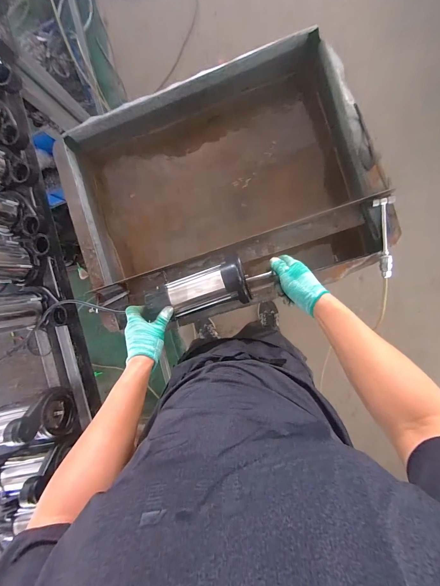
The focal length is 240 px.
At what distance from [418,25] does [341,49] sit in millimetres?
327

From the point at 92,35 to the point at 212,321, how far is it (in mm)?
1744

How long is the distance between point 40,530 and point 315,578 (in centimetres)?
32.8

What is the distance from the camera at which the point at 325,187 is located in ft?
2.409

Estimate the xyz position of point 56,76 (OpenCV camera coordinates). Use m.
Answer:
(-0.830, -1.100, 1.237)

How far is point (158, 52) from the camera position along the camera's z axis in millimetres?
1351

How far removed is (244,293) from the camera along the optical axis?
51.5cm

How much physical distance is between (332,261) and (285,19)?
144.3cm

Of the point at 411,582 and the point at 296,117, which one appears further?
the point at 296,117

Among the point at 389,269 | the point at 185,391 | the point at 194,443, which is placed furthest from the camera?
the point at 389,269

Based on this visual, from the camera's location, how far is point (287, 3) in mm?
1238

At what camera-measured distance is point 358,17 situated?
3.882ft

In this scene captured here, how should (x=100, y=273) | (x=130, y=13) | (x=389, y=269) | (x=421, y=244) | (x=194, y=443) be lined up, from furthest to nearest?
(x=130, y=13), (x=421, y=244), (x=100, y=273), (x=389, y=269), (x=194, y=443)

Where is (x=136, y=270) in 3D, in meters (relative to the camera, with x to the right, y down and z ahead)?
(-0.283, -0.075, 0.825)

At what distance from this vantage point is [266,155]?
0.755 m

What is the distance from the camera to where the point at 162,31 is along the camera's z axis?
1.313 m

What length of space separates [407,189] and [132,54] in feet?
5.443

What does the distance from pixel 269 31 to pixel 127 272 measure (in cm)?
154.9

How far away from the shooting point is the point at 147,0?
4.213 ft

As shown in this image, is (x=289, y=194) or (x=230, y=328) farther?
(x=230, y=328)

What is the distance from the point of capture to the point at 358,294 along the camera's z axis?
1308 millimetres

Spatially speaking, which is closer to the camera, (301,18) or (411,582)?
(411,582)

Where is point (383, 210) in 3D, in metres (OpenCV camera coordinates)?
(0.351, -0.178, 0.523)
